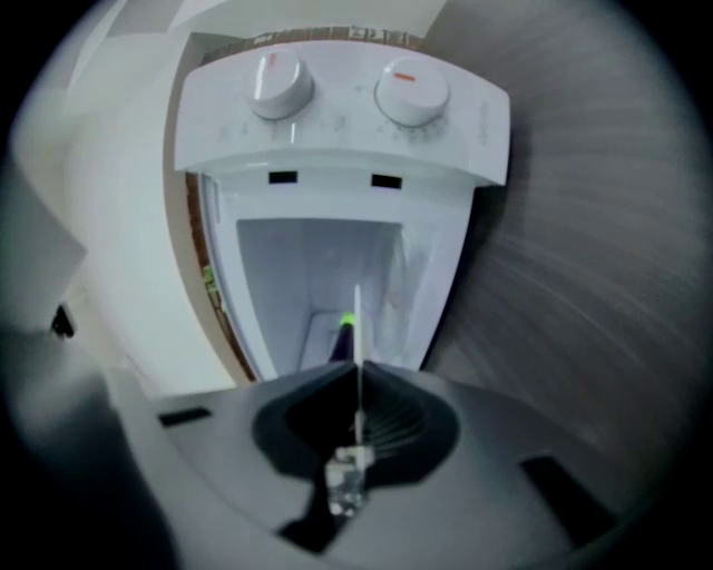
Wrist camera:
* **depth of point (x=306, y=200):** 0.117 metres
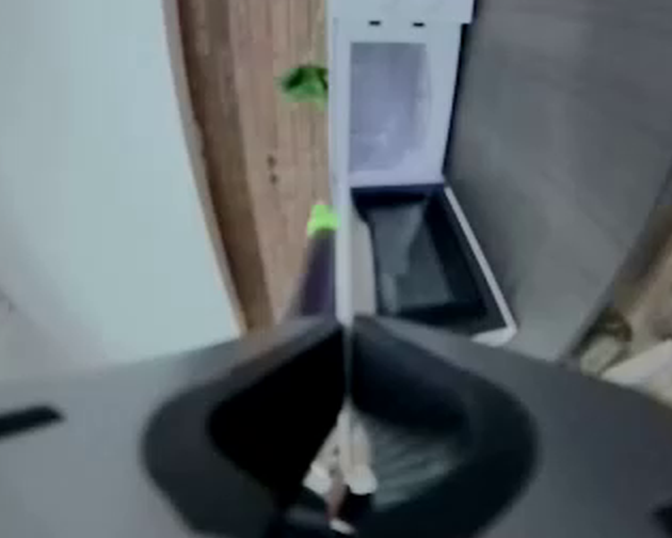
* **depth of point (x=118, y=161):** 0.838 metres
